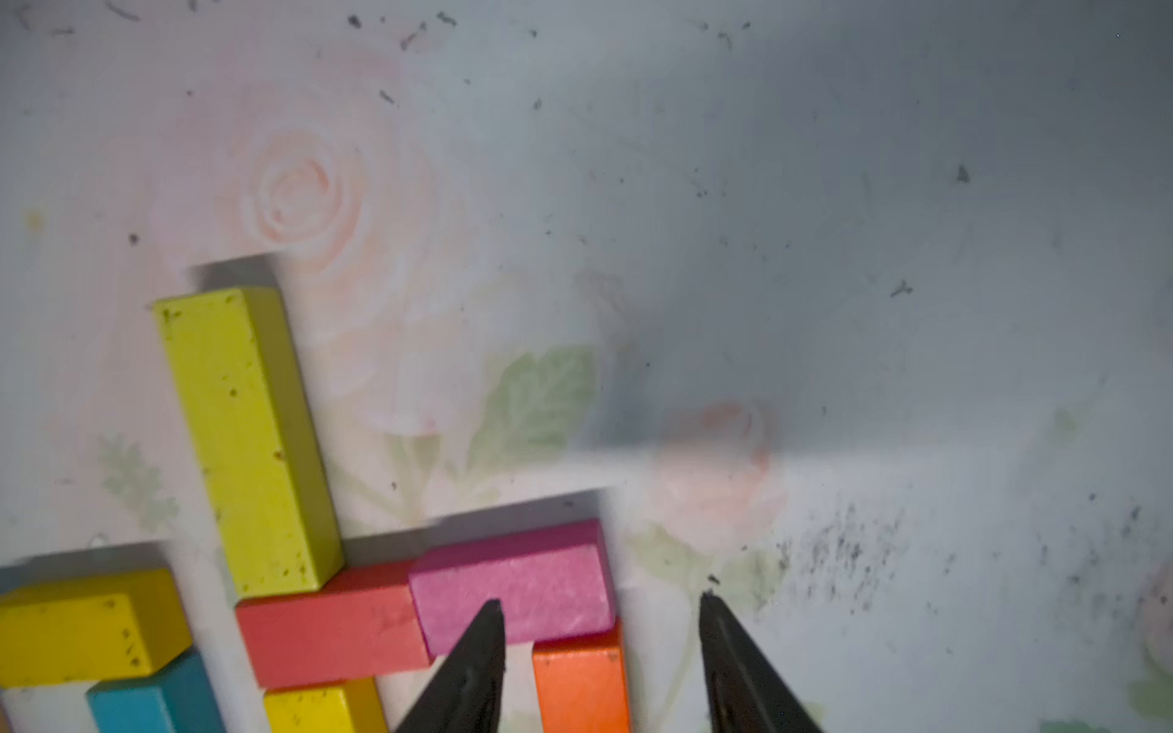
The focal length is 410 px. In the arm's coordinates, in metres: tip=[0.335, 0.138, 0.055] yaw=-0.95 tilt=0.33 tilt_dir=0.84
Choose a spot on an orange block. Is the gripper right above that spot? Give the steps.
Orange block: at (580, 673)
Spot straight below the gripper: (597, 541)
Error right in the image ≈ -0.005 m
Error up in the image ≈ -0.041 m
Image right, in the arm's axes = (cos(yaw), sin(yaw)) = (cos(-0.95), sin(-0.95)) = (0.582, -0.813)
Image up, in the arm's axes = (-sin(yaw), cos(yaw)) = (0.813, 0.582)
Move = error right × image right + error up × image up = -0.005 × (0.582, -0.813) + (-0.041) × (0.813, 0.582) = (-0.036, -0.020) m
Goal = tip + move = (0.335, 0.138) + (-0.036, -0.020) = (0.299, 0.118) m
Length of the move = √((-0.036)² + (-0.020)²) = 0.041 m
Lined up (within 0.02 m)? 0.041 ≥ 0.02, so no
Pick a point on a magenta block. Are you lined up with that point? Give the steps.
Magenta block: at (547, 573)
Spot straight below the gripper: (597, 541)
Error right in the image ≈ -0.015 m
Error up in the image ≈ -0.010 m
Image right, in the arm's axes = (cos(yaw), sin(yaw)) = (cos(-0.95), sin(-0.95)) = (0.582, -0.813)
Image up, in the arm's axes = (-sin(yaw), cos(yaw)) = (0.813, 0.582)
Move = error right × image right + error up × image up = -0.015 × (0.582, -0.813) + (-0.010) × (0.813, 0.582) = (-0.017, 0.006) m
Goal = tip + move = (0.335, 0.138) + (-0.017, 0.006) = (0.318, 0.144) m
Length of the move = √((-0.017)² + 0.006²) = 0.018 m
Lined up (within 0.02 m)? 0.018 < 0.02, so yes
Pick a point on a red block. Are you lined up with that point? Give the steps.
Red block: at (344, 632)
Spot straight below the gripper: (597, 541)
Error right in the image ≈ -0.081 m
Error up in the image ≈ -0.033 m
Image right, in the arm's axes = (cos(yaw), sin(yaw)) = (cos(-0.95), sin(-0.95)) = (0.582, -0.813)
Image up, in the arm's axes = (-sin(yaw), cos(yaw)) = (0.813, 0.582)
Move = error right × image right + error up × image up = -0.081 × (0.582, -0.813) + (-0.033) × (0.813, 0.582) = (-0.074, 0.047) m
Goal = tip + move = (0.335, 0.138) + (-0.074, 0.047) = (0.261, 0.185) m
Length of the move = √((-0.074)² + 0.047²) = 0.088 m
Lined up (within 0.02 m)? 0.088 ≥ 0.02, so no
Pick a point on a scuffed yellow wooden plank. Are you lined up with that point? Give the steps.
Scuffed yellow wooden plank: at (226, 329)
Spot straight below the gripper: (597, 541)
Error right in the image ≈ -0.108 m
Error up in the image ≈ 0.057 m
Image right, in the arm's axes = (cos(yaw), sin(yaw)) = (cos(-0.95), sin(-0.95)) = (0.582, -0.813)
Image up, in the arm's axes = (-sin(yaw), cos(yaw)) = (0.813, 0.582)
Move = error right × image right + error up × image up = -0.108 × (0.582, -0.813) + 0.057 × (0.813, 0.582) = (-0.017, 0.121) m
Goal = tip + move = (0.335, 0.138) + (-0.017, 0.121) = (0.318, 0.259) m
Length of the move = √((-0.017)² + 0.121²) = 0.122 m
Lined up (within 0.02 m)? 0.122 ≥ 0.02, so no
